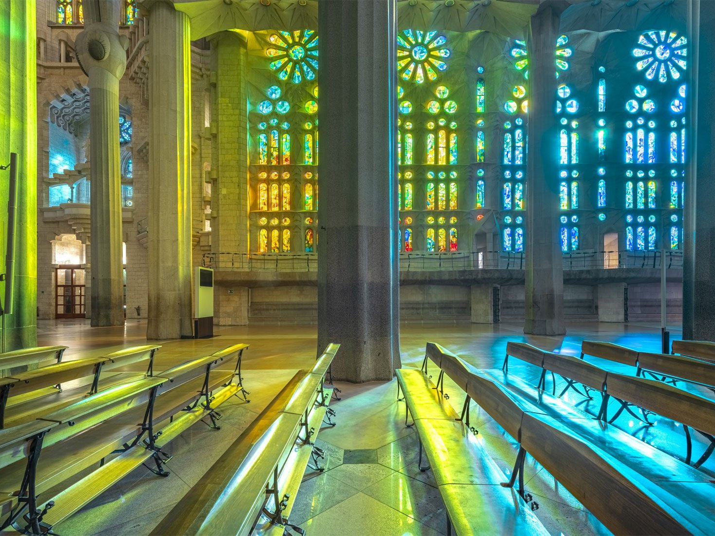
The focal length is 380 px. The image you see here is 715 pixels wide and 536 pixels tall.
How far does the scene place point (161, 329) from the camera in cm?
1330

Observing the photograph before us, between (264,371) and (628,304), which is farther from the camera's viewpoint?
(628,304)

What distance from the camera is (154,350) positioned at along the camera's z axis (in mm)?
5597

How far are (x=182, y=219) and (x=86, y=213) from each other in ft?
55.1

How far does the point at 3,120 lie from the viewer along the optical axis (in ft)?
22.9

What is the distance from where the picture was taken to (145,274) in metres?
26.0

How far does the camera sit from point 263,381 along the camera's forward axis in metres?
6.75

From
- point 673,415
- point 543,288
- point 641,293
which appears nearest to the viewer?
point 673,415

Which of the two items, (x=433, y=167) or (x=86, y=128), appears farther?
(x=86, y=128)

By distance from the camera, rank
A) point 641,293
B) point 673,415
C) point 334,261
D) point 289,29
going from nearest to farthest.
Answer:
point 673,415
point 334,261
point 289,29
point 641,293

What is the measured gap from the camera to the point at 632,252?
79.4ft

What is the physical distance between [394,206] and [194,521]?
6879 millimetres

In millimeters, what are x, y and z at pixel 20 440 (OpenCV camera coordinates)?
(-1835, 942, 2083)

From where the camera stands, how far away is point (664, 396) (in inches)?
122

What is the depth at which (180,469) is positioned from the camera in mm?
3484

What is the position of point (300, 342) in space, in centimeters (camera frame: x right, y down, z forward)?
(-186, 245, 1238)

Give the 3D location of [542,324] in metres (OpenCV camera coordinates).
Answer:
(7.06, 2.17, 14.28)

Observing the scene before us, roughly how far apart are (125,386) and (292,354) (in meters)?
6.56

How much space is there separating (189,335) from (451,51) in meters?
24.0

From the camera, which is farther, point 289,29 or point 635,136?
point 635,136

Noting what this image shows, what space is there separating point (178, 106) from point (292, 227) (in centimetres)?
1126

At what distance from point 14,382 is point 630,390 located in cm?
544

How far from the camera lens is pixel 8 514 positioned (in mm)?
2382
